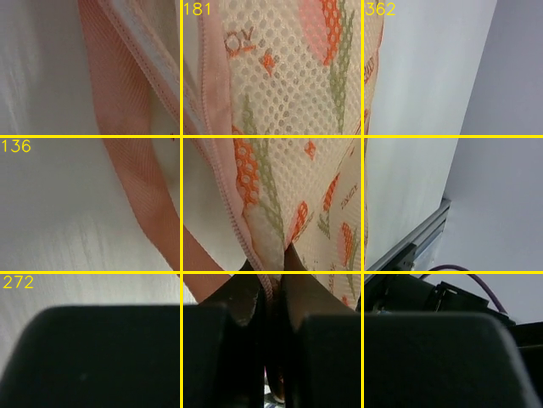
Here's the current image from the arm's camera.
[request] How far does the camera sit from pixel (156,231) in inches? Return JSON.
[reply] {"result_in": 6.3}
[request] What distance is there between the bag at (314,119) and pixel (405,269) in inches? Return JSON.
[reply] {"result_in": 18.6}
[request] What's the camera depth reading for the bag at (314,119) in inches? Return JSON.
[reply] {"result_in": 4.7}
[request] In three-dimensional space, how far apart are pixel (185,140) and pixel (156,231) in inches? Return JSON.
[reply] {"result_in": 1.8}
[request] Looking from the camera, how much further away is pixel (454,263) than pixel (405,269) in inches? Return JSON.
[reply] {"result_in": 7.5}
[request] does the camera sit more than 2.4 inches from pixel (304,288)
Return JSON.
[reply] {"result": true}
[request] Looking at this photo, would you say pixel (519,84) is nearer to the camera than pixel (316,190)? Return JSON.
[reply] {"result": false}
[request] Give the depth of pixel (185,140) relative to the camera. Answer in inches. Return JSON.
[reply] {"result_in": 6.3}
